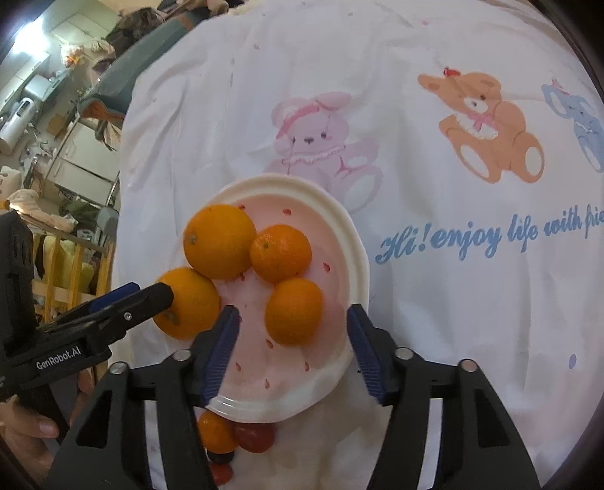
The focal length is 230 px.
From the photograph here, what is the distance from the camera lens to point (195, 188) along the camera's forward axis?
244 mm

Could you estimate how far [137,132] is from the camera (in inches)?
12.17

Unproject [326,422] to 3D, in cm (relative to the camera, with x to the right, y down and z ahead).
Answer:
(2.3, 11.9, 12.9)

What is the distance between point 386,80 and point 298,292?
0.699ft

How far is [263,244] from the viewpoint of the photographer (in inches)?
6.15

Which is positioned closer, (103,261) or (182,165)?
(182,165)

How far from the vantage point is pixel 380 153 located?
16.0 cm

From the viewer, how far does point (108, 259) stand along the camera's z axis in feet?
3.581

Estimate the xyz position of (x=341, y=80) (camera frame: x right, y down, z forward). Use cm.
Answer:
(5.2, -18.3, 19.7)

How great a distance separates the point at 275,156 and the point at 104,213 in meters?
1.943

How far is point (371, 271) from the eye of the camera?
0.147m

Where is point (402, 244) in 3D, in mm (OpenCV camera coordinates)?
(68, -4, 134)

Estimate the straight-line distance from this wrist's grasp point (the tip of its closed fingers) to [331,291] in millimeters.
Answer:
37

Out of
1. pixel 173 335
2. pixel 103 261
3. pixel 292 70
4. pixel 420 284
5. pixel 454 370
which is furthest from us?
pixel 103 261

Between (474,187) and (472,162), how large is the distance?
0.86 inches

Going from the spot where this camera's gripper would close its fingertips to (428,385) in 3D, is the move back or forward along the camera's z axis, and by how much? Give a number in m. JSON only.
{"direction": "back", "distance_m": 0.072}

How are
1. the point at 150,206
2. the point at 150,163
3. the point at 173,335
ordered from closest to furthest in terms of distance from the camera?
the point at 173,335 < the point at 150,206 < the point at 150,163

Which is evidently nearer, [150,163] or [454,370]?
[454,370]

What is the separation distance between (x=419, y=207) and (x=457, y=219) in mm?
27

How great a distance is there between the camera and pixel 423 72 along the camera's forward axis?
152 mm

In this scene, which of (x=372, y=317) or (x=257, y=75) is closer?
(x=372, y=317)

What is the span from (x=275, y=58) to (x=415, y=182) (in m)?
0.283

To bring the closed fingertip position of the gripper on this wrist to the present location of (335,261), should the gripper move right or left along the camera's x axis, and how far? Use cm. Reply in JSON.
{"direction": "right", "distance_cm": 2.7}

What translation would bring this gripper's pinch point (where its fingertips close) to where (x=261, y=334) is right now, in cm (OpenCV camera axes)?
(-2.7, 3.0, 4.7)

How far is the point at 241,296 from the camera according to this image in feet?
0.637

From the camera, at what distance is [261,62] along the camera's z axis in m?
0.249

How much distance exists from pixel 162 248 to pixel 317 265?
185 millimetres
